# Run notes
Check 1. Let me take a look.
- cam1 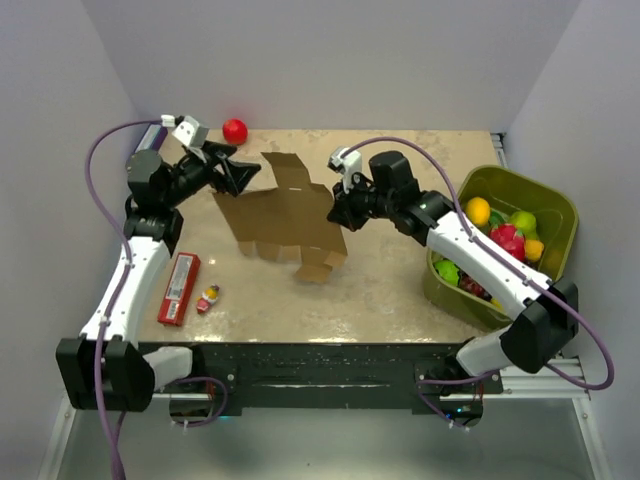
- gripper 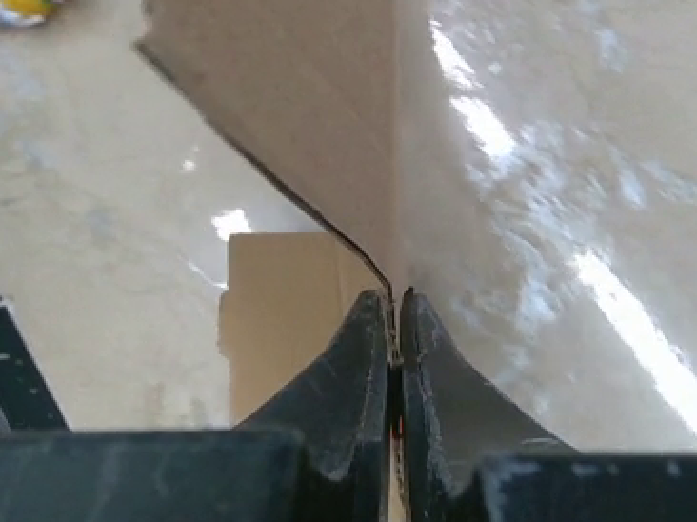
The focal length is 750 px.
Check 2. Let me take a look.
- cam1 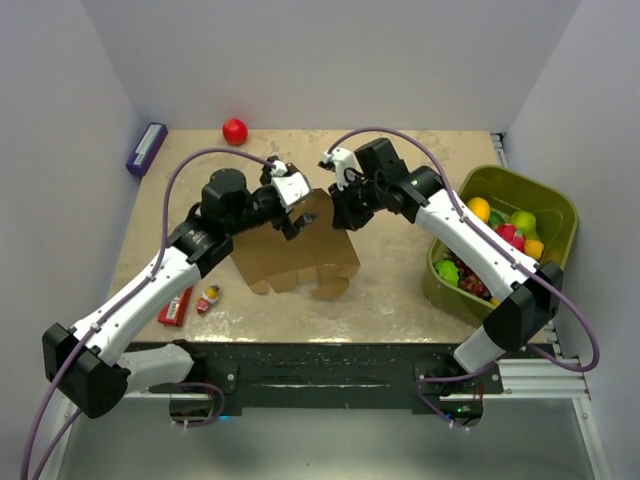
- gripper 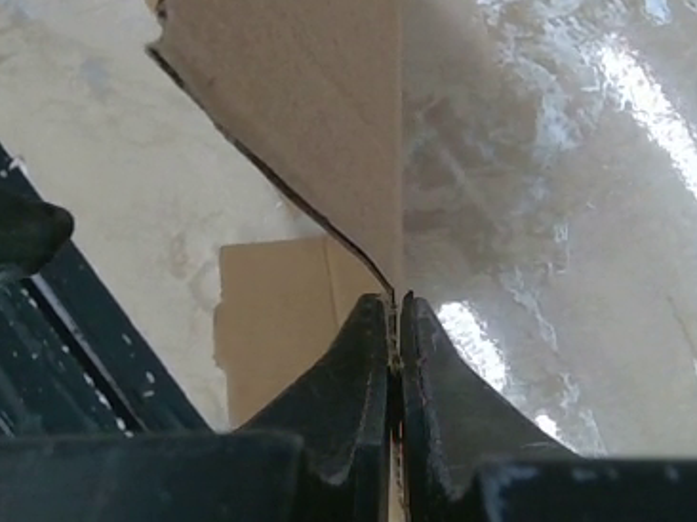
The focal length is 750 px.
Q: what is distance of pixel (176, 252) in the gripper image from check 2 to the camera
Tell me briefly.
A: The camera is 407 millimeters from pixel (176, 252) in the gripper image from check 2.
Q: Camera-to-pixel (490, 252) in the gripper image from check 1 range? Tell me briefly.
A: Roughly 366 millimeters from the viewpoint.
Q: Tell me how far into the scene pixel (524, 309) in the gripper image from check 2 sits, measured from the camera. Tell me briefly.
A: Depth: 359 millimeters.
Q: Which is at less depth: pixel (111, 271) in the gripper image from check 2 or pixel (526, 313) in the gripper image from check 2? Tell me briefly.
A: Looks like pixel (526, 313) in the gripper image from check 2.
